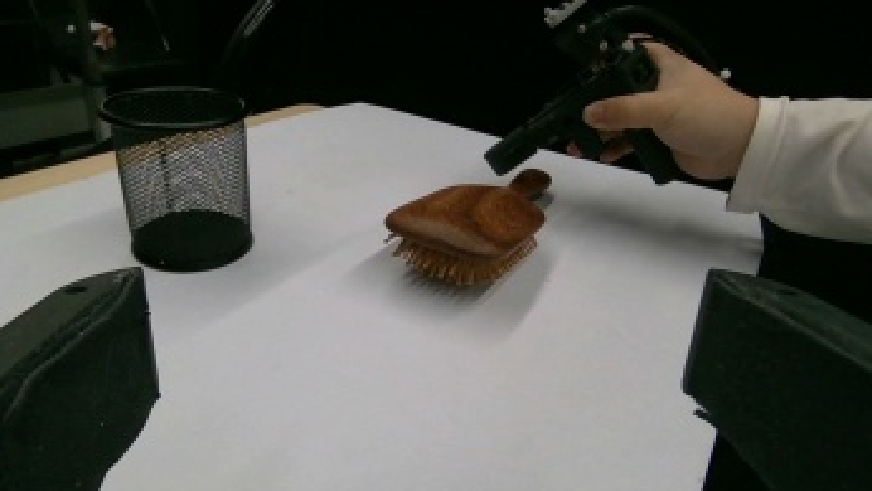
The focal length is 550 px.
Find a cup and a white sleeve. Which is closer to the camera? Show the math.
Cup: pixel (180, 139), depth ~ 31.5 cm
White sleeve: pixel (827, 174), depth ~ 36.8 cm
Comparison: 31.5 < 36.8
Answer: cup
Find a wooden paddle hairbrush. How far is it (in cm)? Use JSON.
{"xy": [464, 230], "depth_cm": 33.1}
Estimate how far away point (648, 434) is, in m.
0.269
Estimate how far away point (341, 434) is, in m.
0.255
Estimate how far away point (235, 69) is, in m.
0.852
